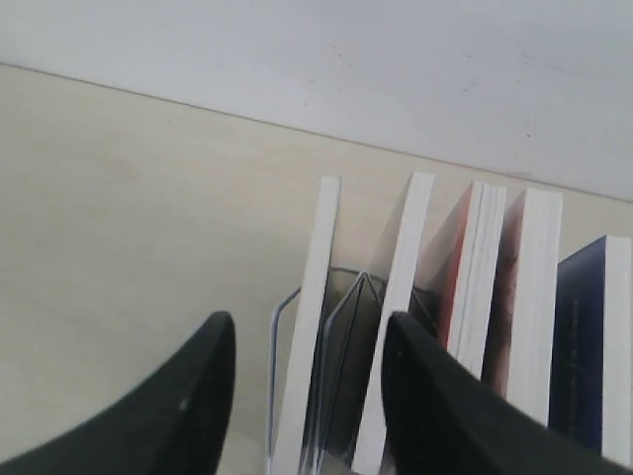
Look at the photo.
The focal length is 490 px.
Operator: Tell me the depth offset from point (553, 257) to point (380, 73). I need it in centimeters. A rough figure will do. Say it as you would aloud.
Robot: nineteen centimetres
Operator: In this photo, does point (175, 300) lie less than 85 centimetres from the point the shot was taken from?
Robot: yes
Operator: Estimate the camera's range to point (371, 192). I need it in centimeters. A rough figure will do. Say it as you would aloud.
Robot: forty-nine centimetres
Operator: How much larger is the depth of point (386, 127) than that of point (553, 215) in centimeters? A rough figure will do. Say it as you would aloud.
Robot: twenty-four centimetres
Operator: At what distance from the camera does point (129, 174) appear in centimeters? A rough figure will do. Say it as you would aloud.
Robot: fifty-two centimetres
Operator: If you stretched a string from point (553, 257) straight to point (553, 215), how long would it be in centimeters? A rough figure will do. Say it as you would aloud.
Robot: two centimetres
